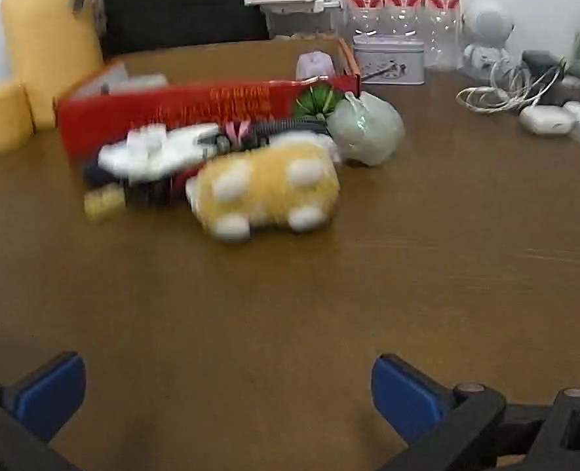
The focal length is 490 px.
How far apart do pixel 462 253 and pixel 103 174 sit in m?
0.32

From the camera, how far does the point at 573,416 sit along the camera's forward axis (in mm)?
78

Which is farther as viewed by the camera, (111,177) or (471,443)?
(111,177)

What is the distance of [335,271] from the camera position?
0.31 m

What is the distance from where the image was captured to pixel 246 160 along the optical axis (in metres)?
0.33

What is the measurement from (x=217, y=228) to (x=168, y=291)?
0.06m

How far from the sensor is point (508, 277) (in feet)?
0.98

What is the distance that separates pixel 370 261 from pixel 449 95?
1.322ft

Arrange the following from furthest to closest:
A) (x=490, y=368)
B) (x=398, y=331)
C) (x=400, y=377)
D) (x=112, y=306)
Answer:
(x=112, y=306) → (x=398, y=331) → (x=490, y=368) → (x=400, y=377)

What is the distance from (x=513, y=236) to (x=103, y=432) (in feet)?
0.99

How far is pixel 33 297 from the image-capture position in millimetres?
304

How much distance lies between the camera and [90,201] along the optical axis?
389mm

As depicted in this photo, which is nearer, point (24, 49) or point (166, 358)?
point (166, 358)

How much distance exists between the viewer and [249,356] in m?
0.26

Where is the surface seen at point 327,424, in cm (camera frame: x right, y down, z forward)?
(1.9, 8.8, 21.5)

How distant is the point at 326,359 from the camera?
0.25 m

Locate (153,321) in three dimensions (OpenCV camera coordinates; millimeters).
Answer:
(-81, 52, 280)

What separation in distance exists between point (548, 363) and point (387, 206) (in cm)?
18.6

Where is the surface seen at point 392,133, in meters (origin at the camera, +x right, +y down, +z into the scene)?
(0.092, -0.090, 0.419)

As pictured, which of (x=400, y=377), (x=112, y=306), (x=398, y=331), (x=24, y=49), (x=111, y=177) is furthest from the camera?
(x=24, y=49)

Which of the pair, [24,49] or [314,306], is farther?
[24,49]

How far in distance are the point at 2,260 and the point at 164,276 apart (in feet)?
0.49

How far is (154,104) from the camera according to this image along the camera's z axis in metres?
0.47
